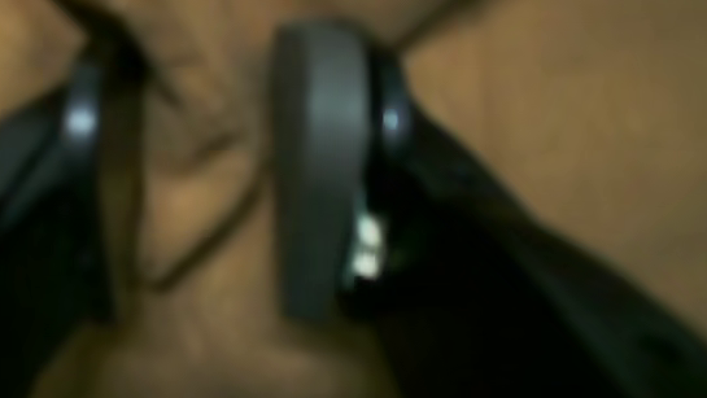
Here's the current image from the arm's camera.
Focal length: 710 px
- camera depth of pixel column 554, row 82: 0.132 m
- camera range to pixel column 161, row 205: 0.111 m
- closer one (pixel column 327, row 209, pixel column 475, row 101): pixel column 327, row 209
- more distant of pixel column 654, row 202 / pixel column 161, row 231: pixel column 654, row 202
